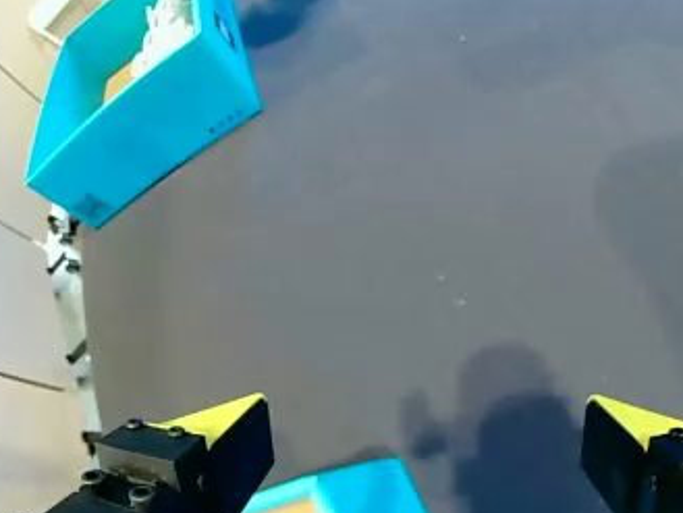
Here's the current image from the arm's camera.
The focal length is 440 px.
is the surface at (84, 464) closer than 900 mm to the camera
Answer: No.
Is the surface at (584, 349) located more distant from the camera compared to the surface at (576, 55)?
Answer: No.
Can you see whether the surface at (544, 125) or the surface at (177, 333) is farther from the camera?
Answer: The surface at (177, 333).
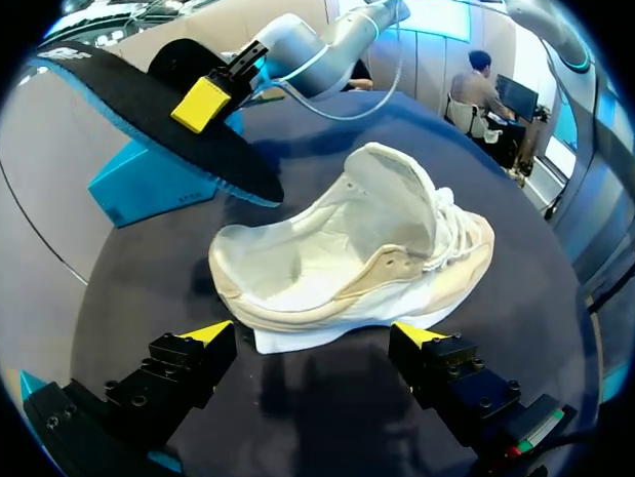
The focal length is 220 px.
is the surface at (157, 213) closer than 800 mm to the camera
Answer: Yes.
Is the surface at (373, 177) located more distant from the camera compared to the surface at (183, 353)?
Answer: Yes.
Can you see whether the surface at (223, 219) or the surface at (478, 329) is farther from the camera?
Answer: The surface at (223, 219).
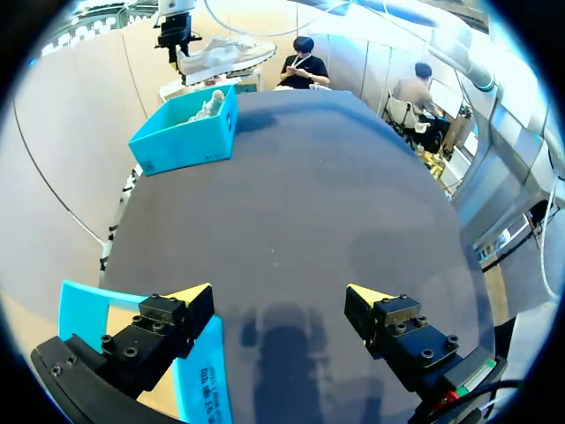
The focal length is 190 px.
is the surface at (400, 111) closer than 2300 mm to the camera
Answer: Yes.
Is the surface at (246, 71) located more distant from the camera compared to the surface at (206, 246)?
Answer: Yes.
Can you see whether the surface at (356, 223) or the surface at (359, 341) is farther from the camera?
Answer: The surface at (356, 223).
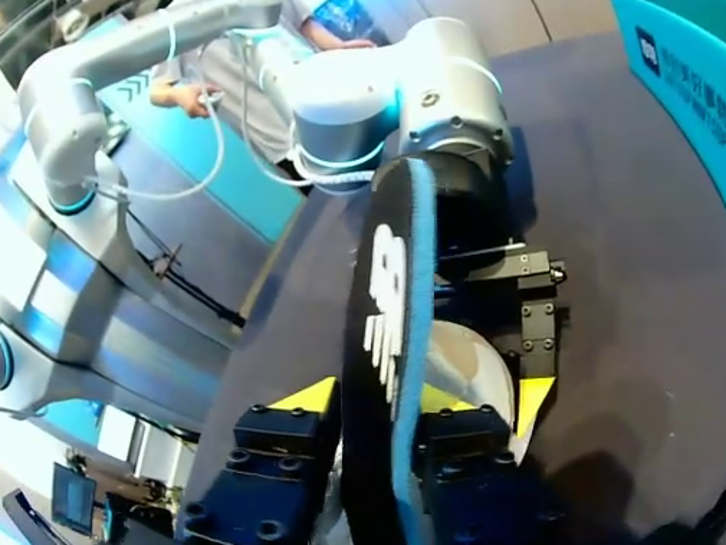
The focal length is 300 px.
is the surface at (305, 374) closer than 500 mm to the camera
Answer: Yes.
Is the surface at (189, 285) located more distant from the camera compared to the surface at (437, 476)?
Answer: Yes.
Can you see whether the surface at (155, 417) or the surface at (334, 245) is farther from the camera?
Answer: The surface at (155, 417).
